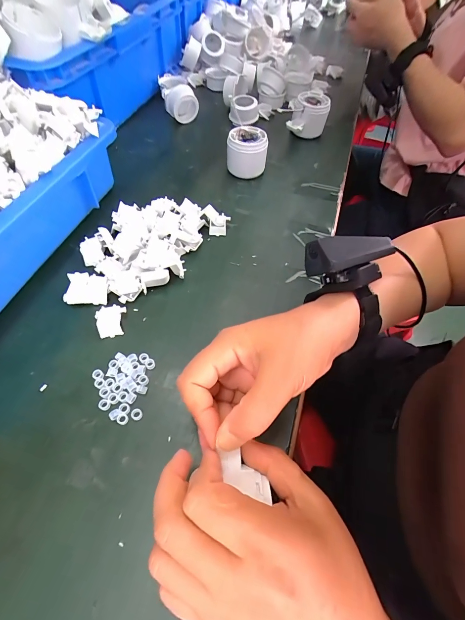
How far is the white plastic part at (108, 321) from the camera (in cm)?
29.6
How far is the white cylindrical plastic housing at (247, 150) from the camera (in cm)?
43.7
